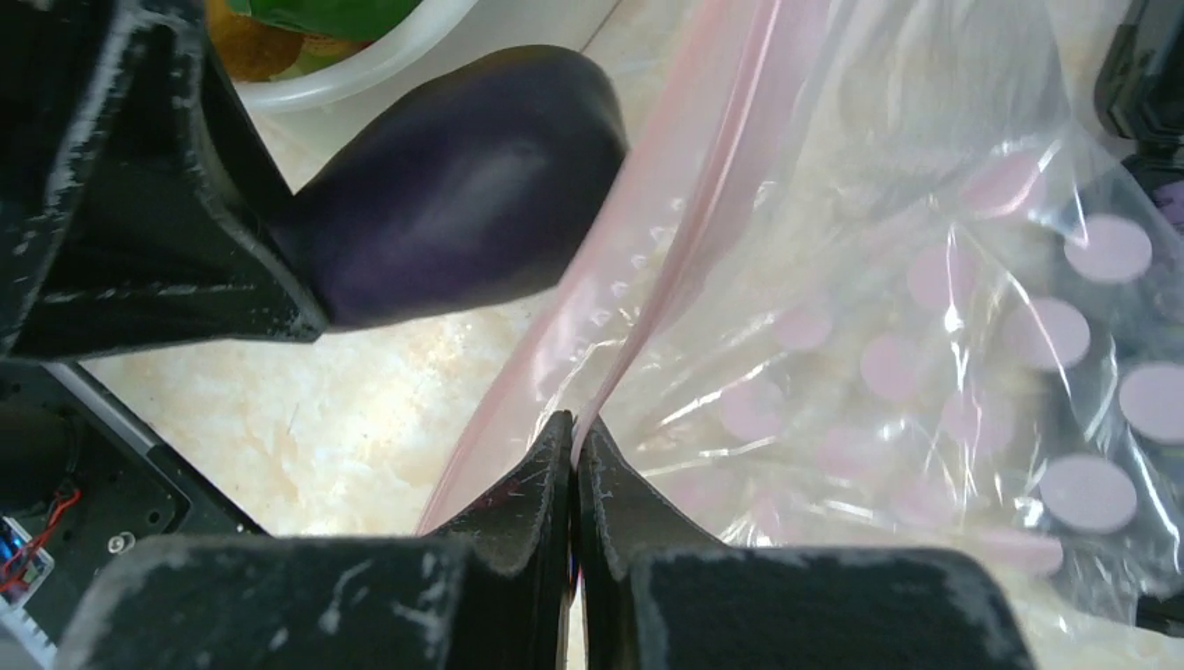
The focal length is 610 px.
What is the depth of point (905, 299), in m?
0.280
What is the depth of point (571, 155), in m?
0.169
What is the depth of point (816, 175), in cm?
29.9
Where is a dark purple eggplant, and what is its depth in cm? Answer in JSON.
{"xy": [437, 224], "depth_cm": 16.8}
